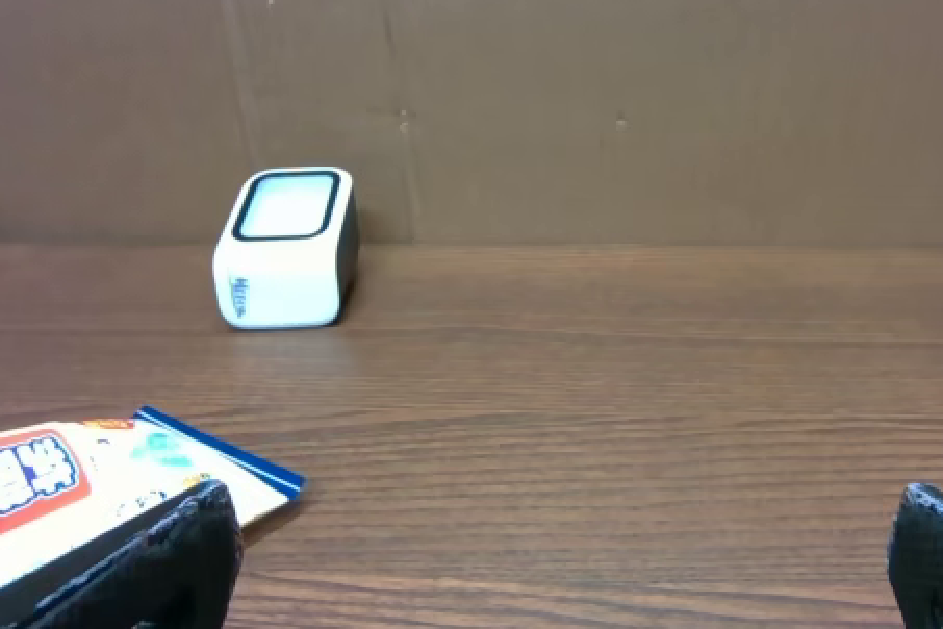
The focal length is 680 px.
Query: If every pixel's x is replaced by image width minus x, does the yellow-blue packet at (44, 484) then sit to the right or left of the scanner at (286, 248)?
[A] left
[B] right
Result: B
Query: If a ripple spread out evenly in all directions from the camera, which object would it pass second, the scanner at (286, 248) or the yellow-blue packet at (44, 484)?
[A] the yellow-blue packet
[B] the scanner
Result: B
Query: If y counts upward from the bottom of the image, does max(y of the scanner at (286, 248), y of the yellow-blue packet at (44, 484)) equal the y of the scanner at (286, 248)?
[A] no
[B] yes
Result: B
Query: If a line-scan sensor read this frame column by column starting from the left edge, which would it capture first, the scanner at (286, 248) or the yellow-blue packet at (44, 484)?
[A] the yellow-blue packet
[B] the scanner
Result: A
Query: If a radar at the camera scanned the scene, which of the yellow-blue packet at (44, 484) or the scanner at (286, 248) would give the longer echo delay?
[A] the scanner
[B] the yellow-blue packet
Result: A
